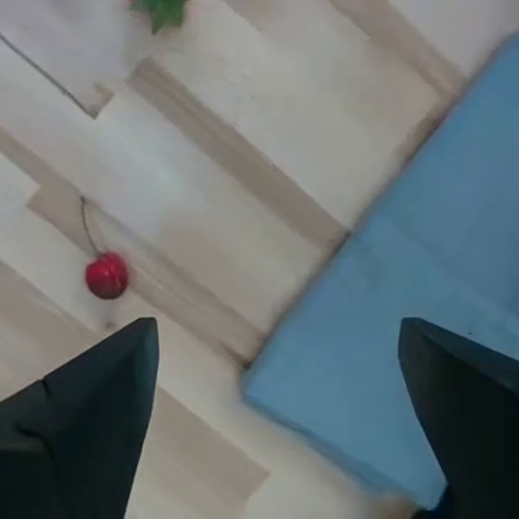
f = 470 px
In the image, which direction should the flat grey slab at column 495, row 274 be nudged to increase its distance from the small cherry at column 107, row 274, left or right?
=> Right.
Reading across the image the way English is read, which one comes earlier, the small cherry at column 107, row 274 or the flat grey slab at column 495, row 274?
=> The small cherry.
